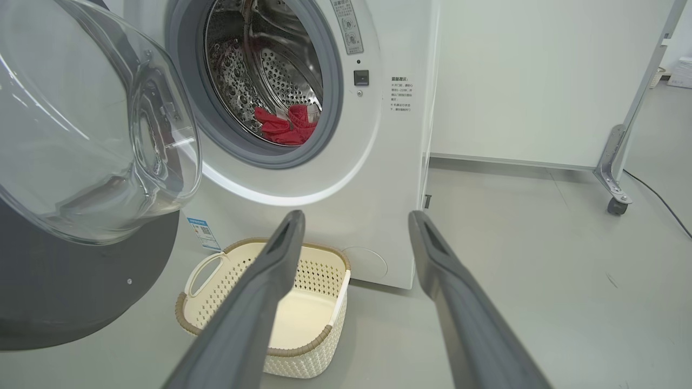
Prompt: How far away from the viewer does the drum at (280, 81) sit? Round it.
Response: 73 cm

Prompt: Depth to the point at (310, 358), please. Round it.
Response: 42 cm

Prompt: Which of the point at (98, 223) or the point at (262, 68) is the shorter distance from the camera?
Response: The point at (98, 223)

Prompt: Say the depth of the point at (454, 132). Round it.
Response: 96 cm

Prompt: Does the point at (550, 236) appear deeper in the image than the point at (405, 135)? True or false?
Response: True

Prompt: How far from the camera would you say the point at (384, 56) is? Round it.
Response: 34 cm

